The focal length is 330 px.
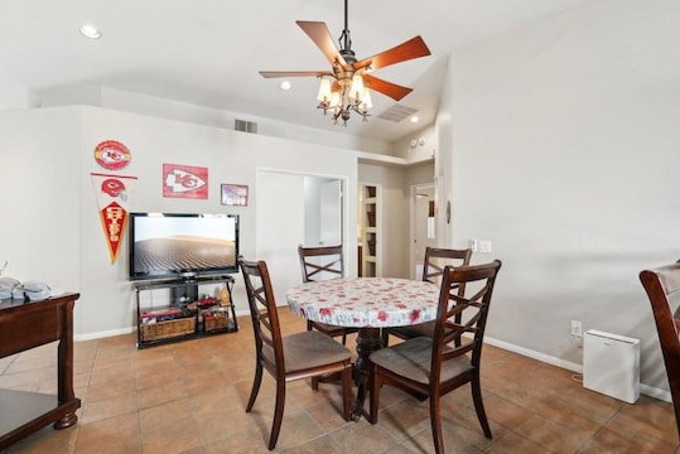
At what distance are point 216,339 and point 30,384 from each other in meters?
1.39

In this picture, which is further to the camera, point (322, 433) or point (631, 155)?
point (631, 155)

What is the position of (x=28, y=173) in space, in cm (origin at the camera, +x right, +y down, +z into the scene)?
(-325, -56, 352)

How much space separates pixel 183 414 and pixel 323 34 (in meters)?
2.50

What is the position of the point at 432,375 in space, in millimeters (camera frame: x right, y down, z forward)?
(452, 724, 1608)

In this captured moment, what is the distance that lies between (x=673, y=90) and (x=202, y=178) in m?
4.38

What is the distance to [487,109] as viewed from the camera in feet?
10.5

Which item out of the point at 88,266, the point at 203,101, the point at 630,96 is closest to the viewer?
the point at 630,96

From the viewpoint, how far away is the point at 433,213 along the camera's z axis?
250 inches

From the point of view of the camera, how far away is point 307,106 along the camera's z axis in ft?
15.5

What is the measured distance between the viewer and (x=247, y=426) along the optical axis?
1985 mm

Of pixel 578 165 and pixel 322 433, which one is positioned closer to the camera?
pixel 322 433

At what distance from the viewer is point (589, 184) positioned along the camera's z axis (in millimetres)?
2535

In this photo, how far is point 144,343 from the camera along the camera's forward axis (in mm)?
3282

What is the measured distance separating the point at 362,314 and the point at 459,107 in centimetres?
270

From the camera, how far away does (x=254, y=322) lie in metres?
2.00

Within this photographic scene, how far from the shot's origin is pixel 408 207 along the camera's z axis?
21.7 ft

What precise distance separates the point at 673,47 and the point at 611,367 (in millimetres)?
2212

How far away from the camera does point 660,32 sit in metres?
2.20

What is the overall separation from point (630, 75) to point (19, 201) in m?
5.65

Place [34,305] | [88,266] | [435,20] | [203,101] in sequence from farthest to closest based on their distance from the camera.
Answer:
[203,101]
[88,266]
[435,20]
[34,305]

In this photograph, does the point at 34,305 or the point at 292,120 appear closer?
the point at 34,305

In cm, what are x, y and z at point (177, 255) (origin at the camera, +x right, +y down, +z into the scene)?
(-182, 32, 375)
